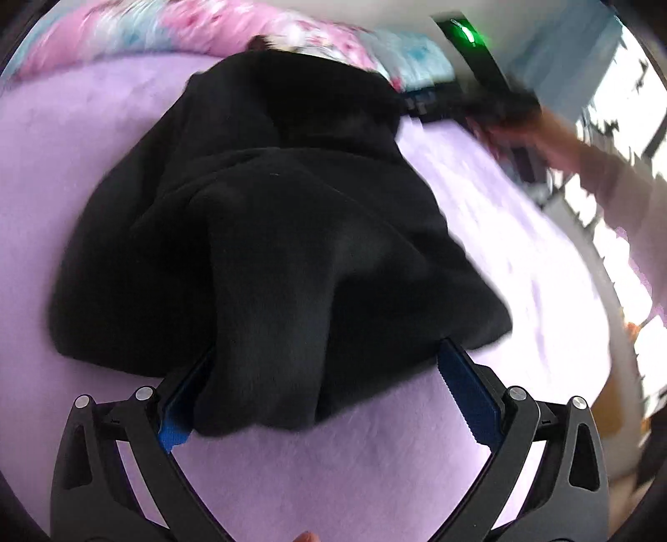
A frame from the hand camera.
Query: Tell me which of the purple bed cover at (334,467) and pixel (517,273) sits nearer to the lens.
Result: The purple bed cover at (334,467).
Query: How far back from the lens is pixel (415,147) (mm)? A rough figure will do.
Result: 469 millimetres.
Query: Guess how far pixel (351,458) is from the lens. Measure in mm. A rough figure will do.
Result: 141 millimetres.
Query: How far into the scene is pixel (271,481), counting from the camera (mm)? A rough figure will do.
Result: 114 millimetres.
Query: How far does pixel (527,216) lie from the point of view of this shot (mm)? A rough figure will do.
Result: 482 millimetres.
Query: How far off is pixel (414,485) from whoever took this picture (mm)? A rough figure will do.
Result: 139 millimetres.
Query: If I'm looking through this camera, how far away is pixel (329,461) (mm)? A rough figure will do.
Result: 136 millimetres.
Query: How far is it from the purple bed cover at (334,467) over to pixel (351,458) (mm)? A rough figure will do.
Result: 14 millimetres.
